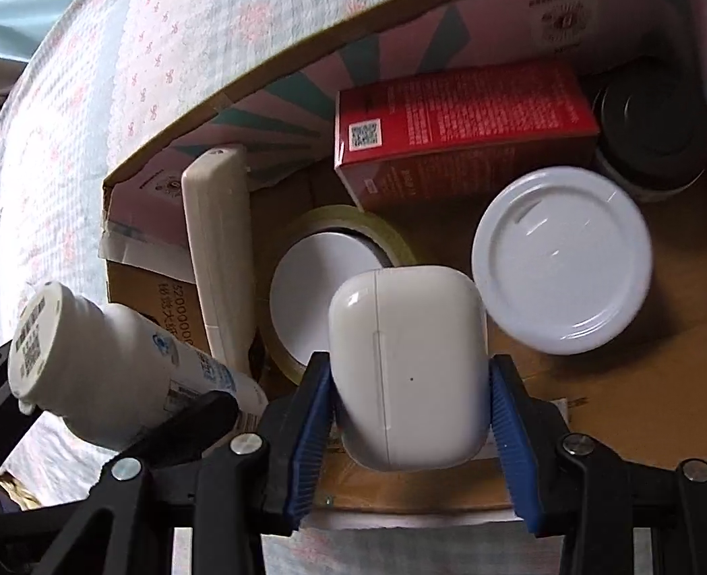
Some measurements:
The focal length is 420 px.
measured depth of the white remote seen at 218,238 (mm) = 180
camera range gap the red carton seen at 462,137 over the white earbud case seen at 408,367 (mm) = 43
the white-lidded jar seen at 563,259 to pixel 587,461 straight line (mm) = 87
depth of the tape roll seen at 348,219 (mm) = 194
closer: pixel 498,547 or the dark jar seen at 651,137 = dark jar seen at 651,137
the white-lidded jar seen at 563,259 distance to camera (mm) = 135
farther target (pixel 405,55, pixel 587,461) = pixel 405,55
